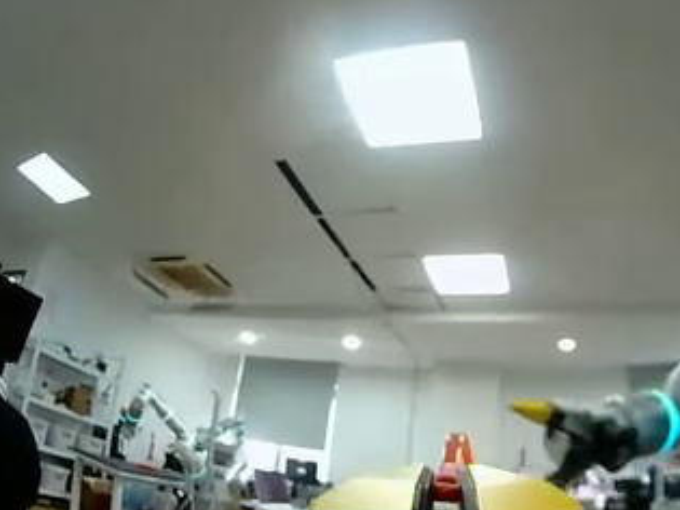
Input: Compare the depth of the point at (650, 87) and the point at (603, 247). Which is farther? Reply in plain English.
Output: I'd go with the point at (603, 247).
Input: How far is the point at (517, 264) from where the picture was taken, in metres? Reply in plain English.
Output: 3.18 m, roughly.
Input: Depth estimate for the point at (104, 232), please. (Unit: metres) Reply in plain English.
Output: I'd estimate 3.86 m.
